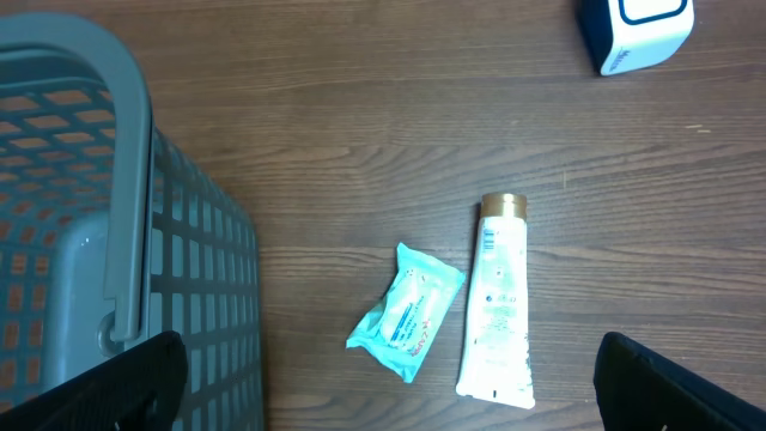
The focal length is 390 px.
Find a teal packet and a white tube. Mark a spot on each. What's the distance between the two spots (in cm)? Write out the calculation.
Teal packet: at (395, 331), depth ≈ 39.9 cm
White tube: at (496, 372), depth ≈ 38.4 cm
Difference in the image plane ≈ 10.6 cm
Depth difference = 39.9 - 38.4 = 1.5 cm
Distance = √(difference in the image plane² + depth difference²) = √(10.6² + 1.5²) = 10.7 cm
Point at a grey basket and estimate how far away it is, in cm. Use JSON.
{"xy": [128, 246], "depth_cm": 17.1}
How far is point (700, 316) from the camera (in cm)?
41.1
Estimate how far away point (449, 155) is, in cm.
46.6
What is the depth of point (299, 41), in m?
0.511
